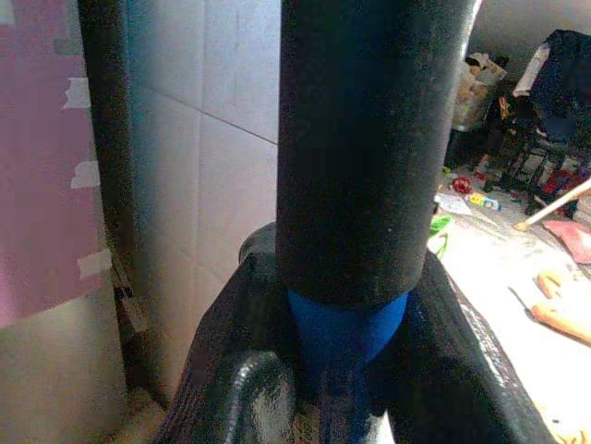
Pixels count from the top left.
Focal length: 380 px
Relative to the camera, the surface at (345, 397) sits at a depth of 6.5 centimetres.
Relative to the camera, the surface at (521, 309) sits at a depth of 126.5 centimetres.
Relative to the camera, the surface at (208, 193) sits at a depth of 47.3 centimetres.
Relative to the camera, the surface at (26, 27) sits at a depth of 37.5 centimetres.
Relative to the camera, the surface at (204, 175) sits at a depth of 46.9 centimetres.
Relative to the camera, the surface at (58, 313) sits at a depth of 52.0 centimetres.
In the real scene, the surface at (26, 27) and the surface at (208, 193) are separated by 24.7 centimetres, point to point.
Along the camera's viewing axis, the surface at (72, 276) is 51.5 centimetres out.
